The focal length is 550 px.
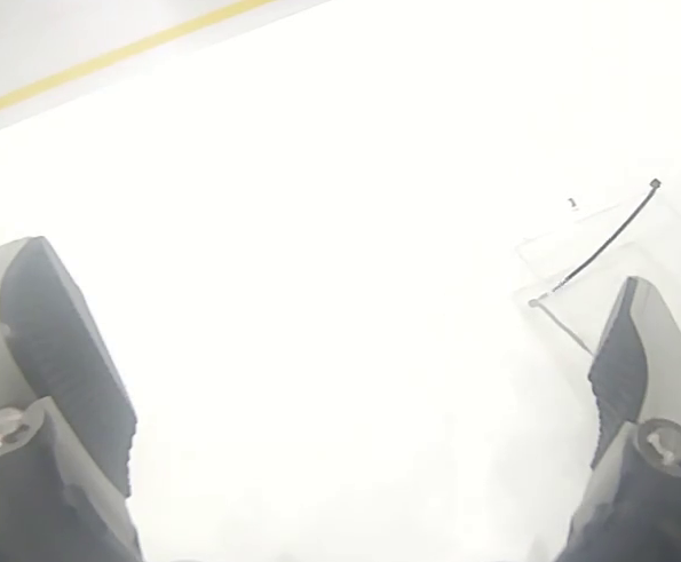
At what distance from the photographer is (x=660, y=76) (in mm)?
428

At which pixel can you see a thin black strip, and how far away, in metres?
(600, 251), 0.344 metres

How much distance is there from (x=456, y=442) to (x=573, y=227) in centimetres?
16.6

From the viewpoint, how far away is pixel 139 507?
30.9 centimetres

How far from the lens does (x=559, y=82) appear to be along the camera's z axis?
1.462 feet

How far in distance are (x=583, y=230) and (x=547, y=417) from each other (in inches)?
5.21

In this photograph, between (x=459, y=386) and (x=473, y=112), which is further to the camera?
(x=473, y=112)

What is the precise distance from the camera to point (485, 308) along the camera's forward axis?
0.337 m

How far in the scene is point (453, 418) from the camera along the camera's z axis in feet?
0.993

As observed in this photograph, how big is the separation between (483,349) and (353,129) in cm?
22.8

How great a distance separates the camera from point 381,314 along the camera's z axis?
0.350m

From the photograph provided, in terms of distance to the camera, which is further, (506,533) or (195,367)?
(195,367)

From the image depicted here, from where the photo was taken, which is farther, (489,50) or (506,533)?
(489,50)

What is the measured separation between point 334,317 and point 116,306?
0.162 m

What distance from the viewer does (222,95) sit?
1.720 feet

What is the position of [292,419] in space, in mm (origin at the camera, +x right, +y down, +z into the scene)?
(-28, 80, 322)

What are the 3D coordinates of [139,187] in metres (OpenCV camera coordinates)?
(-0.172, -0.080, 0.466)

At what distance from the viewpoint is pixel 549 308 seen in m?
0.328
